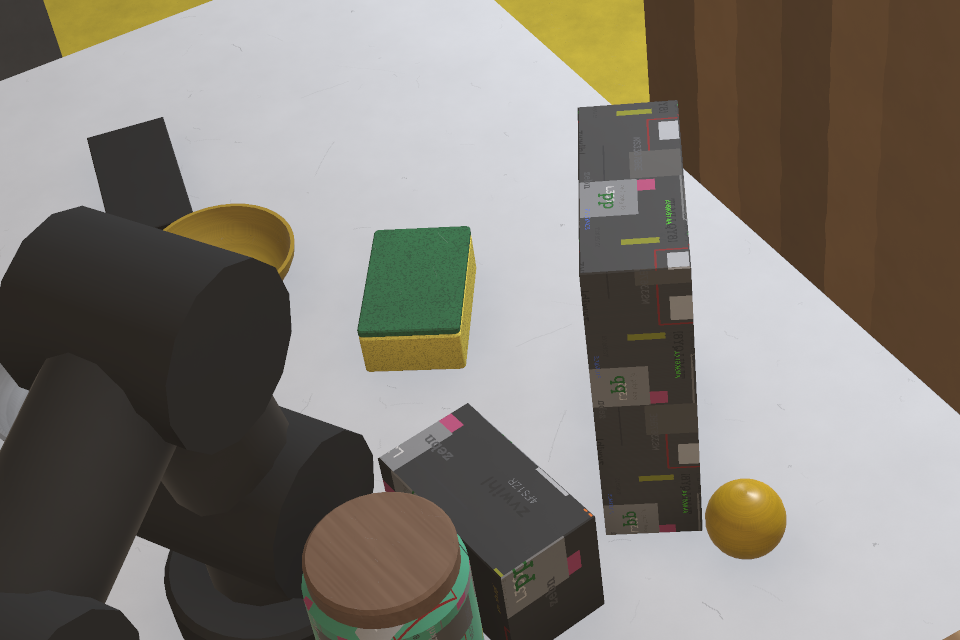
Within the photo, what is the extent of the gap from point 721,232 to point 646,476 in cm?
28.9

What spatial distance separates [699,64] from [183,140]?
609 mm

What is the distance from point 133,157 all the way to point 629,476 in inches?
21.47

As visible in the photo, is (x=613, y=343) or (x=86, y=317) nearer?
(x=86, y=317)

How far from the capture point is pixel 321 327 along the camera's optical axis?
120.6 cm

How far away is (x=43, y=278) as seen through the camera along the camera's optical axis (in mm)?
817

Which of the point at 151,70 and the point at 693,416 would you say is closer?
the point at 693,416

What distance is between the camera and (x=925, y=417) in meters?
1.08

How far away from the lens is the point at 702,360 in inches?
44.78

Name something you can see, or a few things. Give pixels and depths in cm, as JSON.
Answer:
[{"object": "box", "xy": [505, 525], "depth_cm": 94.8}]

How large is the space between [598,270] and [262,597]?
0.911 ft

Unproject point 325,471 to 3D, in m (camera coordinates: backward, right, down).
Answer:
(-0.934, -0.085, 0.083)

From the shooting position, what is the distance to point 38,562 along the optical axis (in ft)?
2.54

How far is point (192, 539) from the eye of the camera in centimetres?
93.9

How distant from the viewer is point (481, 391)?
114.0 cm

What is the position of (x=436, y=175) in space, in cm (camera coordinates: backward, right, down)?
(-131.8, -3.4, -11.2)

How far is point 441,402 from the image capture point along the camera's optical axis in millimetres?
1137

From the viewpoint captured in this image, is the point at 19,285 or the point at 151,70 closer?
the point at 19,285
